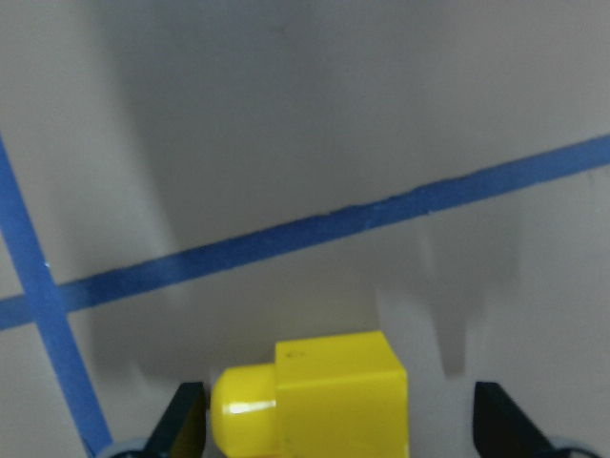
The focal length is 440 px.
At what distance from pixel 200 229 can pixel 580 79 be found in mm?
139

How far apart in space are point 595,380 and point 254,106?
16.2 cm

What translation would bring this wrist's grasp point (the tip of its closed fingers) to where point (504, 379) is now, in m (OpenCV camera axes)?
(0.061, -0.002, 0.005)

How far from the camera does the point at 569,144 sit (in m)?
0.153

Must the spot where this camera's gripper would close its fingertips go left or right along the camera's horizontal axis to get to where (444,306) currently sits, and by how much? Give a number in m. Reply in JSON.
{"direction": "right", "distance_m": 0.037}

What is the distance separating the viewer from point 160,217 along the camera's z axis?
0.478 feet

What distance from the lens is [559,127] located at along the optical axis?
0.152 m

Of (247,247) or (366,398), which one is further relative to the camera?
(247,247)

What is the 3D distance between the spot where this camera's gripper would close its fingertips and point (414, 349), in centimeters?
3.0

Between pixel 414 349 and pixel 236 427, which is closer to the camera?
pixel 236 427

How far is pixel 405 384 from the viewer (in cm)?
12.8

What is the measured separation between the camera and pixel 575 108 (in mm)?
152

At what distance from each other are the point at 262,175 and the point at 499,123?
0.083 metres

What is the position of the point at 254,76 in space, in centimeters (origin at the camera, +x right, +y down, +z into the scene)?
(-1.7, -4.9, 14.1)

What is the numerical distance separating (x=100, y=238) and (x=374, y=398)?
10.0cm

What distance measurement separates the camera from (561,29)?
0.147 meters

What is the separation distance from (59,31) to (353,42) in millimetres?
90

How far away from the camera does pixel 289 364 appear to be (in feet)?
0.457

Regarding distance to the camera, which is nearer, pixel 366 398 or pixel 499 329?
pixel 366 398

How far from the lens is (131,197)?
14.4 cm

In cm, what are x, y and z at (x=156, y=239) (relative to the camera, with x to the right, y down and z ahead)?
(-5.0, 0.3, 14.7)

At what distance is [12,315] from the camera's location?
14.7 centimetres

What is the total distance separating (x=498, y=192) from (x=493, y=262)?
2.5 cm

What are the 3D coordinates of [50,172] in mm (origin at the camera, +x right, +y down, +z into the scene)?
(-82, -19, 140)
